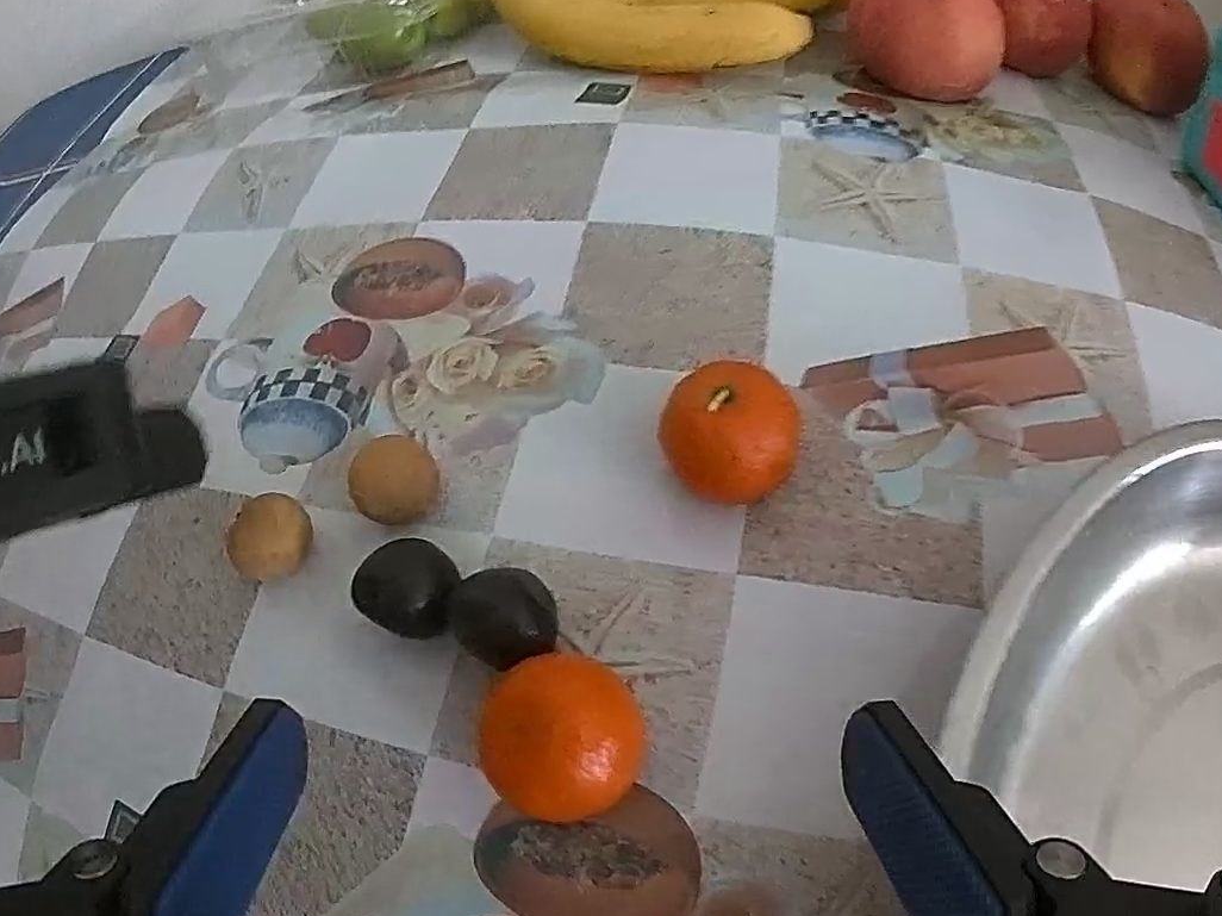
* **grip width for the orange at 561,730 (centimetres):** 3
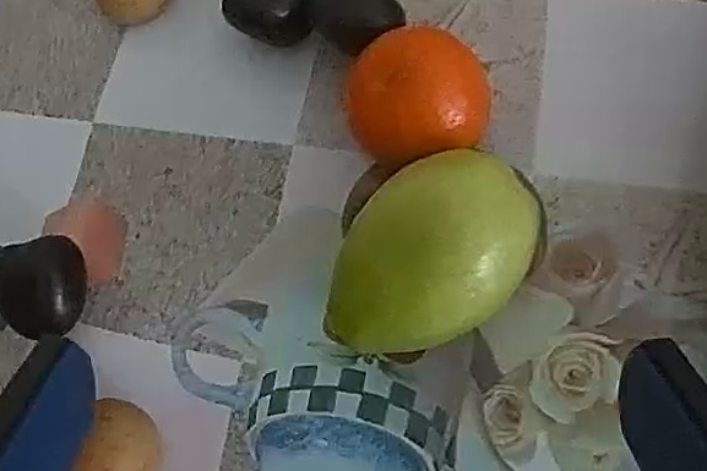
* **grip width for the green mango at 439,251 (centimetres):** 5
